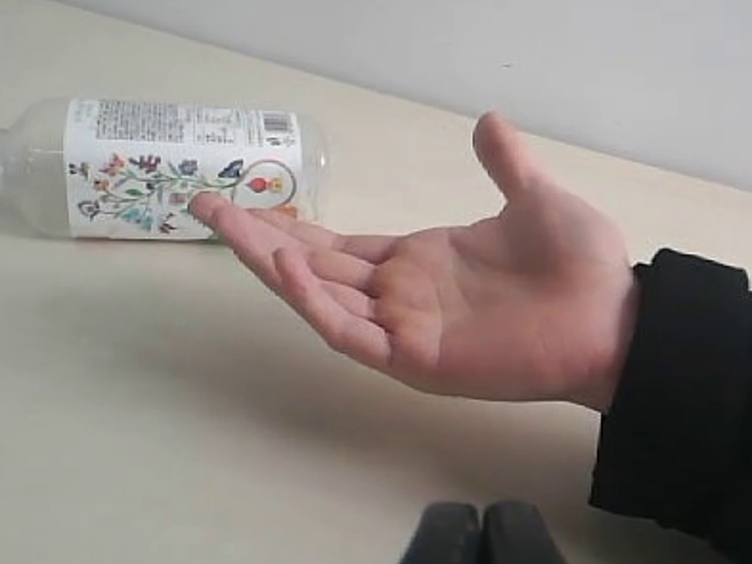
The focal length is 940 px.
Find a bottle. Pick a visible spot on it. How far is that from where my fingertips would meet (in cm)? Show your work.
Where the fingertips would meet: at (471, 557), depth ≈ 12.0 cm
Bottle: at (88, 169), depth ≈ 44.6 cm
Forward = object depth - fingertip depth = 44.6 - 12.0 = 32.6 cm
Right of the fingertips ≈ -18.1 cm
Down from the fingertips ≈ -9.7 cm
Distance = sqrt(forward^2 + right^2 + down^2) = sqrt(32.6^2 + (-18.1)^2 + (-9.7)^2) = 38.5 cm
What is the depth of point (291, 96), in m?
0.660
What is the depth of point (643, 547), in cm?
37.2
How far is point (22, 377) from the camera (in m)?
0.390
